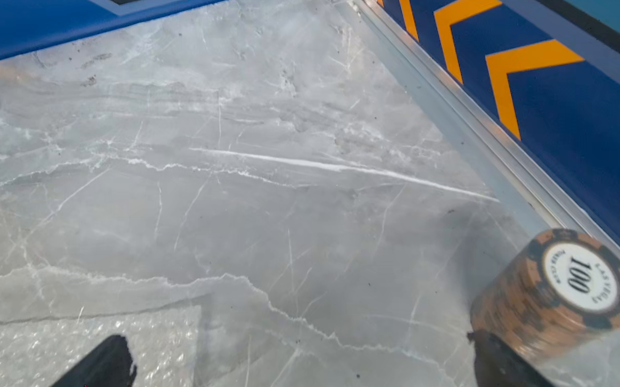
* **the point at (x=157, y=102) camera depth:** 30.6 cm
* **less depth (the point at (x=336, y=2) vs the point at (x=606, y=78)):** The point at (x=606, y=78)
* **camera depth of the point at (x=438, y=368):** 19.5 cm
